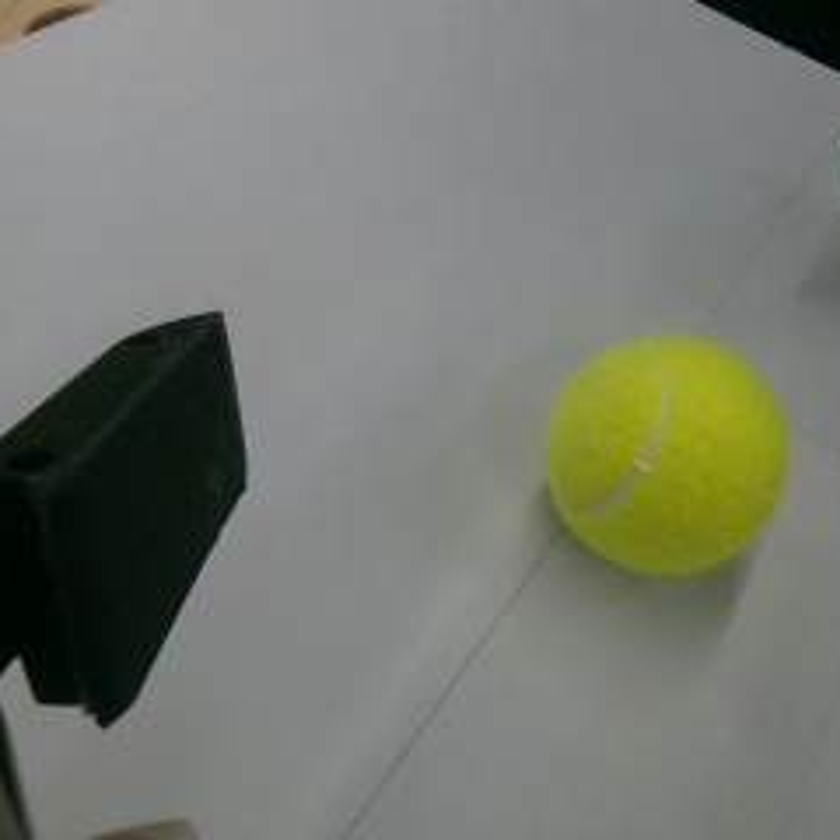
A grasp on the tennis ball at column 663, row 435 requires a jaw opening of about 6.2 centimetres.
